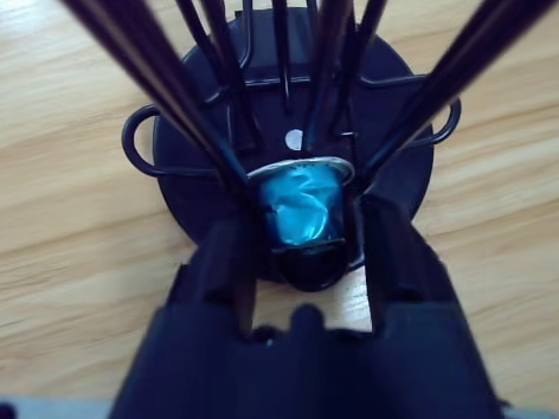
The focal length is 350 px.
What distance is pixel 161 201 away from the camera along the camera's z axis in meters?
0.15

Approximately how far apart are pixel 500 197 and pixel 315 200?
0.09 metres

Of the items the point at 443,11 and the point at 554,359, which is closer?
the point at 554,359

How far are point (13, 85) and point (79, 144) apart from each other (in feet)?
0.13

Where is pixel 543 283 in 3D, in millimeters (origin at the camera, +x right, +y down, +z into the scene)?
(110, 31, 137)

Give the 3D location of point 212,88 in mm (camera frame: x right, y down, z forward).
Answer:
(-26, -47, 142)

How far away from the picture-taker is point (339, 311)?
0.456 feet

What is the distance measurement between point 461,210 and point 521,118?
4.9 centimetres

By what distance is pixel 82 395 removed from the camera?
13.9 cm

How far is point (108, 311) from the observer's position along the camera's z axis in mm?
142

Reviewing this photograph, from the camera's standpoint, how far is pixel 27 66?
15.6 cm

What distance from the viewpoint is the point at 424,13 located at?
0.15 metres

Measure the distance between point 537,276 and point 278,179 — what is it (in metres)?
0.12

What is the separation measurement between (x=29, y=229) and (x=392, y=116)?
0.15m

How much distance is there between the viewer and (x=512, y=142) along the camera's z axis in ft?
0.48

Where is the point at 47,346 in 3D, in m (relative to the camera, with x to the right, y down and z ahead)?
(-0.090, 0.054, 0.142)

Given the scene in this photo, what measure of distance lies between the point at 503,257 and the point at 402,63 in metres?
0.09

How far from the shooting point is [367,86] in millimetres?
139

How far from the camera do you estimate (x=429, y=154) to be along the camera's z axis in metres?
0.14
